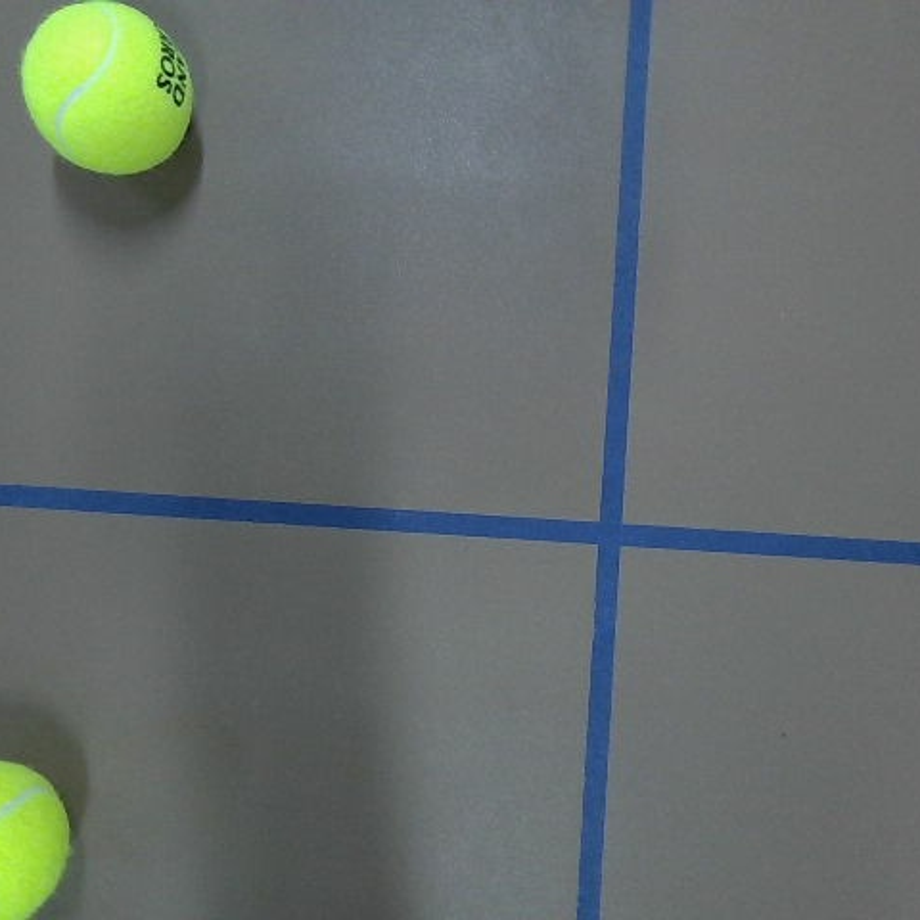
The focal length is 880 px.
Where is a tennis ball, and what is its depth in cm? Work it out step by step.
Location: (106, 77)
Edge pixels: (23, 88), (192, 88)
Apparent size = 192 - 23 = 169 px
Real size ≈ 6.7 cm
Depth = focal length * real size / apparent size = 880 * 6.7 / 169 = 34.9 cm
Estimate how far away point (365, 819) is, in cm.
39.7
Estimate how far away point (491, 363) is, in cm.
40.3
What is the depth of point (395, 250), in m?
0.407
